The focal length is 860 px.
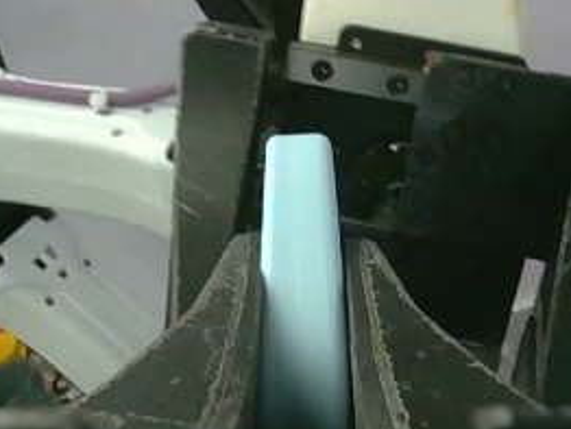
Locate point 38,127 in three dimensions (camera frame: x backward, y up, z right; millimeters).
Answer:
(-402, 41, -115)

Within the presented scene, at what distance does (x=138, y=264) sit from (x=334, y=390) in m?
0.755

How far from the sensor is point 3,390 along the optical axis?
0.868 meters

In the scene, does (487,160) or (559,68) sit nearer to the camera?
(487,160)

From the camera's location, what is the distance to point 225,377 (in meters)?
0.089

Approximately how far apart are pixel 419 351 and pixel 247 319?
2.3 cm

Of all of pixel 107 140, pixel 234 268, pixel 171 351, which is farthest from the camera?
pixel 107 140

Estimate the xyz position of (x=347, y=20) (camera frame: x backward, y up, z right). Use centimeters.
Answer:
(-22.9, 5.3, 1.7)

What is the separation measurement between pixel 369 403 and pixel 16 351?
90.6 cm

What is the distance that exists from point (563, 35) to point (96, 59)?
409 mm

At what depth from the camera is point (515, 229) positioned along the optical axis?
220mm

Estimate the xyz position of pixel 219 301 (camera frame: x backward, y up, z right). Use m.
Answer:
(-0.113, -0.011, -0.008)

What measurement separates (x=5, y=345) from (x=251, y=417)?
91.4 centimetres

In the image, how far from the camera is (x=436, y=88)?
0.685 feet

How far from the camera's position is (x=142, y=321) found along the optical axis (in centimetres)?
53.5

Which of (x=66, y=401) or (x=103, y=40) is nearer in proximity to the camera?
(x=103, y=40)

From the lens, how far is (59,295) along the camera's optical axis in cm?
50.6

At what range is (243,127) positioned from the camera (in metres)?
0.205

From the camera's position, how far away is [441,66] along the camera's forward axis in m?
0.206

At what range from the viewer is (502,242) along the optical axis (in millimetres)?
223

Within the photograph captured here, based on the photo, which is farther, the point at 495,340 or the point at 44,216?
the point at 44,216

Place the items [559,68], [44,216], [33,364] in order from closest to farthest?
[44,216]
[559,68]
[33,364]
